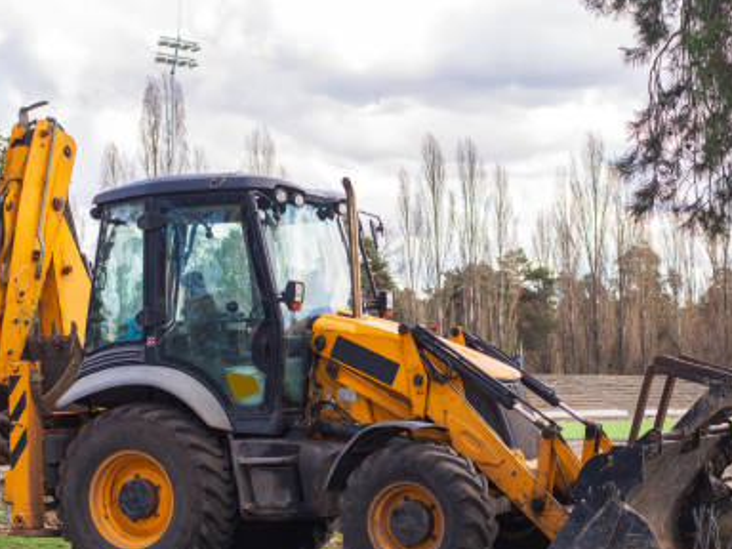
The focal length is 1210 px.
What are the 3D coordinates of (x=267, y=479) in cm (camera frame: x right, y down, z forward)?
(-68, 143, 844)

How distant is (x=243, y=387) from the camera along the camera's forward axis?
8.66m

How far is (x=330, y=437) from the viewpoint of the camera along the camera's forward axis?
860 cm

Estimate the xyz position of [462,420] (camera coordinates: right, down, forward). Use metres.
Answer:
(0.64, 0.98, 8.05)

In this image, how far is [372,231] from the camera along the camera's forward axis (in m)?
9.48

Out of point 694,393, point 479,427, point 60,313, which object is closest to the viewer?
point 479,427

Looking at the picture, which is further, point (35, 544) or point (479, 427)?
point (35, 544)

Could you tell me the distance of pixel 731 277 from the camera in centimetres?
6177

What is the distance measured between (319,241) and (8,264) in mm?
2672

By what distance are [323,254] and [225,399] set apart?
4.44 ft

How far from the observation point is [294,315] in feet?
28.7

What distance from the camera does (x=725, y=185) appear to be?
8605 mm

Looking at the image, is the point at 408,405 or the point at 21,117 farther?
the point at 21,117

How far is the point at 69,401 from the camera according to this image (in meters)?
9.10

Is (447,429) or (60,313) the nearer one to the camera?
(447,429)

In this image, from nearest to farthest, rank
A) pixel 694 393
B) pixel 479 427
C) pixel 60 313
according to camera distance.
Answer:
pixel 479 427 < pixel 60 313 < pixel 694 393

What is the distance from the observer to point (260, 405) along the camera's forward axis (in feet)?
28.2

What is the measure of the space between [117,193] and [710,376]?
4624mm

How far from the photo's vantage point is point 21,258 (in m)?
10.0

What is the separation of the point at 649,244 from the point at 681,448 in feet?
175

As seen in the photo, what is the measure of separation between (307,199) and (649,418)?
35.6 m

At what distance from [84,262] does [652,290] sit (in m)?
53.2

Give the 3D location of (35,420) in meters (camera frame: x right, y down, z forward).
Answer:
(-2.55, 1.13, 9.46)
